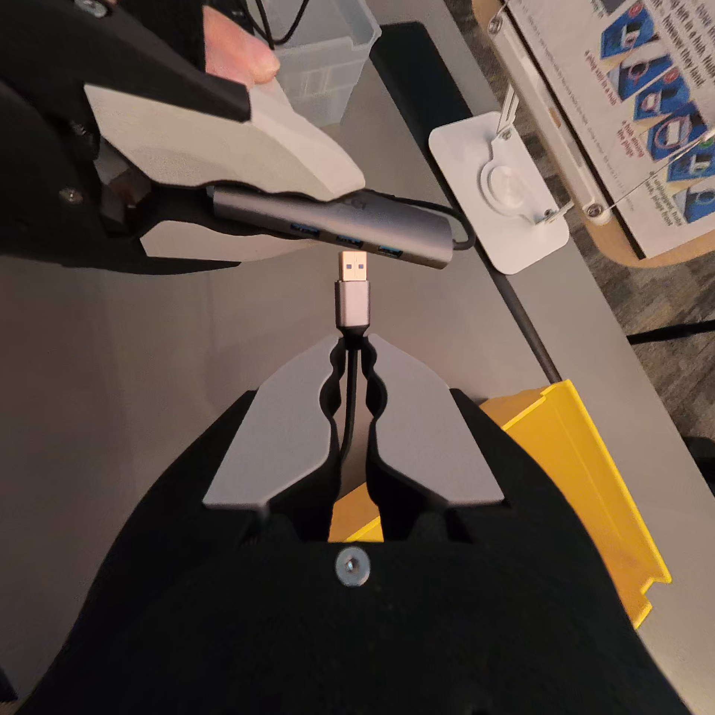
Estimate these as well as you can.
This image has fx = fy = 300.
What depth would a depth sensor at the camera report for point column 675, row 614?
411mm

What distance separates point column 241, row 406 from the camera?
90mm

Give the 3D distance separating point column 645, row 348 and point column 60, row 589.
2179mm

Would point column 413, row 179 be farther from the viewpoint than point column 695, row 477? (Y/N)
N

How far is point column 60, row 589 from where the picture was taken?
232mm

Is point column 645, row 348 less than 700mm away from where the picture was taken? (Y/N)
N

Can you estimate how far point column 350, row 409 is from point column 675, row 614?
606mm

